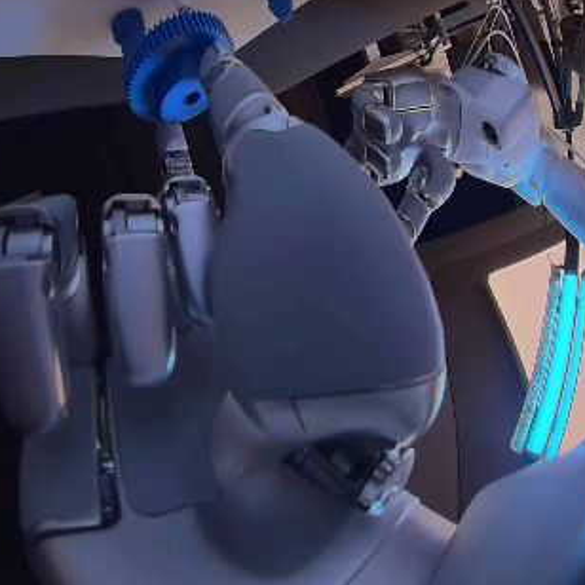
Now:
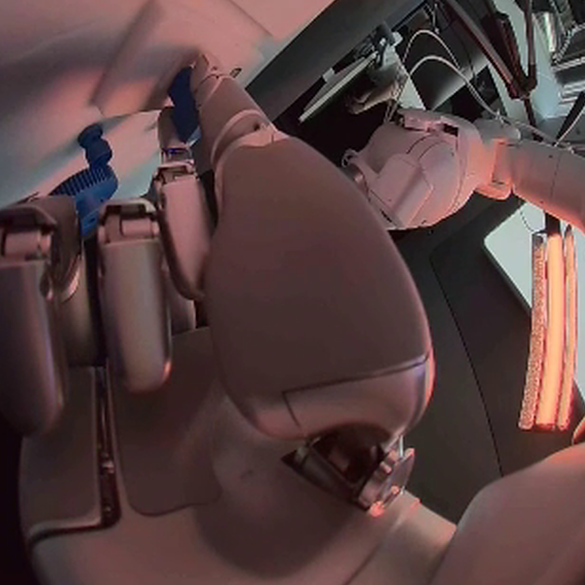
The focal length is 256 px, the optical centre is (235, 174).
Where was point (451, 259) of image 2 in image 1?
[451, 283]
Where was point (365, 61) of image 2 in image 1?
[413, 55]
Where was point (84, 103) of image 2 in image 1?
out of view
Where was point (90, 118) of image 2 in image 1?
out of view
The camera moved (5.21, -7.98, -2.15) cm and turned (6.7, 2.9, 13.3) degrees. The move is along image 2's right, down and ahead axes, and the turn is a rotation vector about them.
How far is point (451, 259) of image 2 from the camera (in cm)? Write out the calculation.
Match in image 1: (451, 283)
Lens distortion: too large to triangulate
Estimated depth ~ 175.9 cm
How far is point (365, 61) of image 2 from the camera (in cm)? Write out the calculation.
Match in image 1: (413, 55)
Lens distortion: too large to triangulate
Estimated depth ~ 131.8 cm
